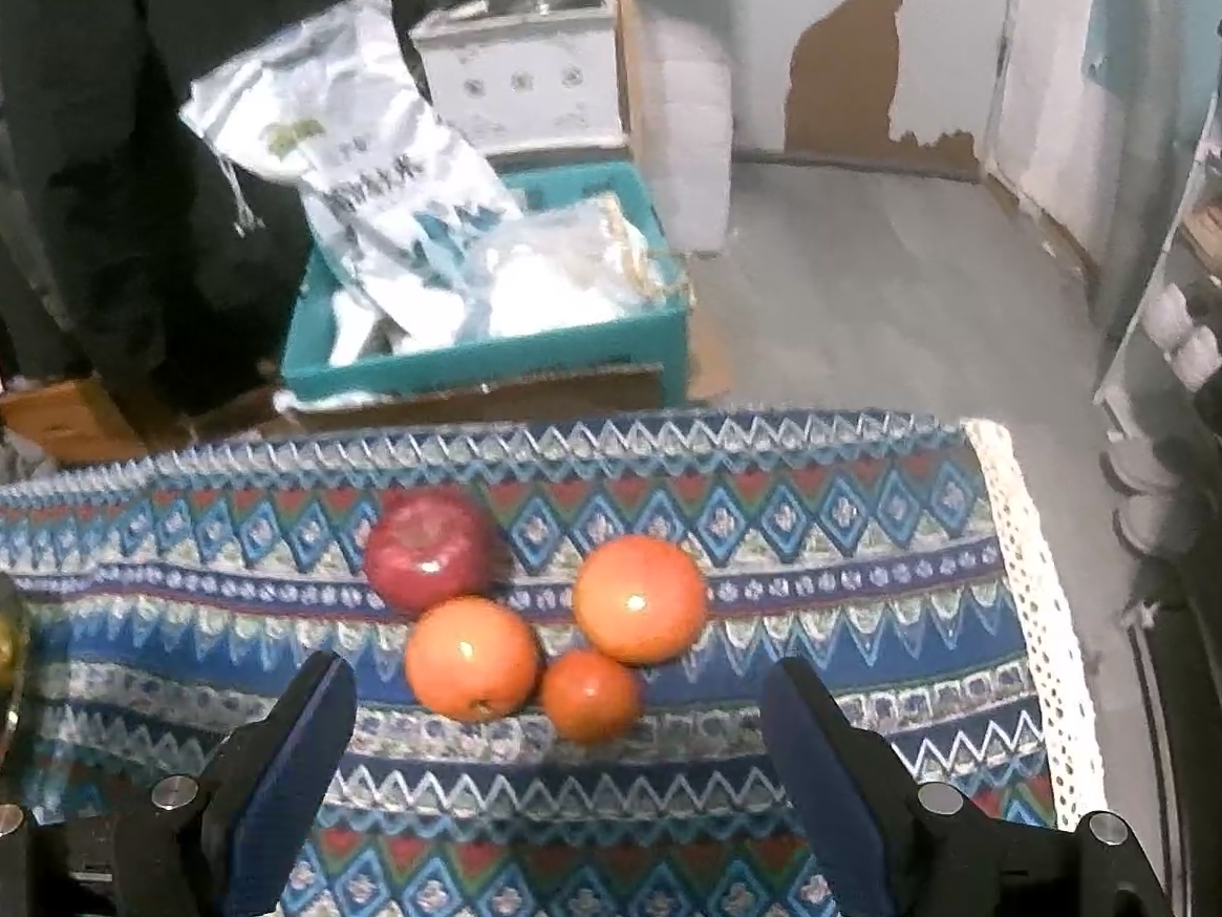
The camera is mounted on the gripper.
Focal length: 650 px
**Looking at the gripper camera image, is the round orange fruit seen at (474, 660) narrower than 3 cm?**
Nope

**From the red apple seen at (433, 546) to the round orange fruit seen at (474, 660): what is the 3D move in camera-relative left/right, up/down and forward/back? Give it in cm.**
right 2.3, down 4.9, back 3.0

